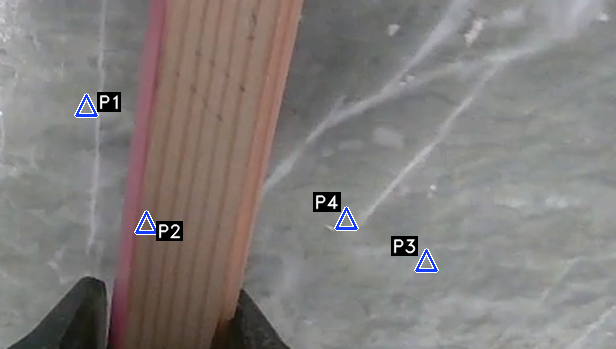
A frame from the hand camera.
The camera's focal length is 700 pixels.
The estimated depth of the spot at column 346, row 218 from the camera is 19.9 cm.
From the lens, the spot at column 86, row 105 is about 16.0 cm away.
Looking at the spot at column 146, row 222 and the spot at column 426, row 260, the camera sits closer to the spot at column 146, row 222.
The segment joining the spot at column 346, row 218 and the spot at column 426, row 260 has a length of 3.2 cm.
